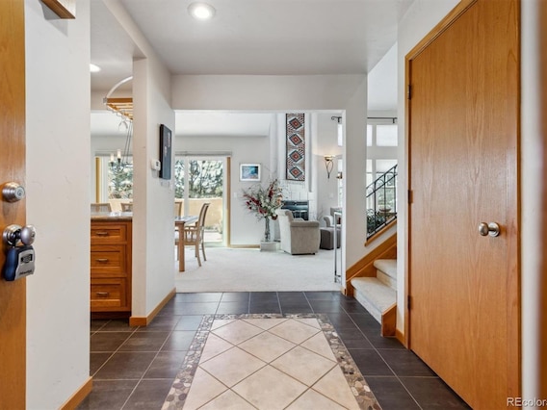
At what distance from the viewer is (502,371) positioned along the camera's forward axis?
127cm

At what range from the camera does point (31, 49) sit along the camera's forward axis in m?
1.08

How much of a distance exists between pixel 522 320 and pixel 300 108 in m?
2.64

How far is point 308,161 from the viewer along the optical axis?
24.1 ft

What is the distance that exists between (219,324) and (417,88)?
2.34 meters

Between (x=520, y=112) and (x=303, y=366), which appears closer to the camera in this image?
(x=520, y=112)

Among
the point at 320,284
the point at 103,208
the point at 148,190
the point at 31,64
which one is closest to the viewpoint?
the point at 31,64

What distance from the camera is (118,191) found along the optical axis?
654 centimetres

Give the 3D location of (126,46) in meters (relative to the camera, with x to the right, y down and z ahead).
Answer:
(-1.17, -1.26, 2.22)

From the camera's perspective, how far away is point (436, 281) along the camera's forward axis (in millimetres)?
1746

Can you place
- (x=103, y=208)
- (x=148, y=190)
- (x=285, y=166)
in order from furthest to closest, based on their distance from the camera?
1. (x=285, y=166)
2. (x=103, y=208)
3. (x=148, y=190)

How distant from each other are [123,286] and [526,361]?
103 inches

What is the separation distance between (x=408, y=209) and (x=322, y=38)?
1.61m

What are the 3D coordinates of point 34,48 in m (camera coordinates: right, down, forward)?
(-0.96, -0.63, 1.10)

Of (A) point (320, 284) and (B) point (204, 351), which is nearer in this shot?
(B) point (204, 351)

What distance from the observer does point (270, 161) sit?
6.57 meters

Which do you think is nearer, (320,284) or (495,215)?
(495,215)

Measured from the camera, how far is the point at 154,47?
8.29 feet

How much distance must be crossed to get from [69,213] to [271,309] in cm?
195

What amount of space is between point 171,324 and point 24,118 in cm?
204

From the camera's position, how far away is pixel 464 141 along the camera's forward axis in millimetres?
1503

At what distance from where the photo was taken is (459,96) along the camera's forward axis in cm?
153

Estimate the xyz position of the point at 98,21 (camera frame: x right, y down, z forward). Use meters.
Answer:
(-1.20, -1.26, 1.91)
